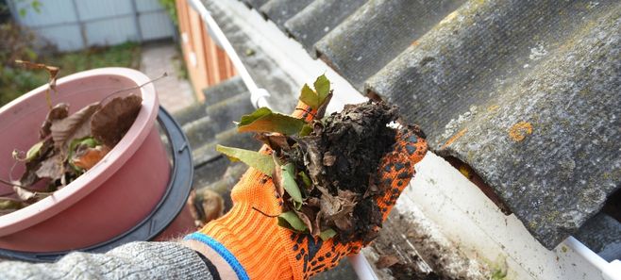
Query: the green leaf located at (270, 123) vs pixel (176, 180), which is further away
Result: pixel (176, 180)
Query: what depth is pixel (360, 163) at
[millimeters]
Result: roughly 660 mm
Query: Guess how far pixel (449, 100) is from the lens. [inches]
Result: roughly 28.2 in
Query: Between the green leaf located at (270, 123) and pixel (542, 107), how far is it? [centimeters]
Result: roughly 26.5 cm
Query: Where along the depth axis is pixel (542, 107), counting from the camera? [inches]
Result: roughly 24.8 in
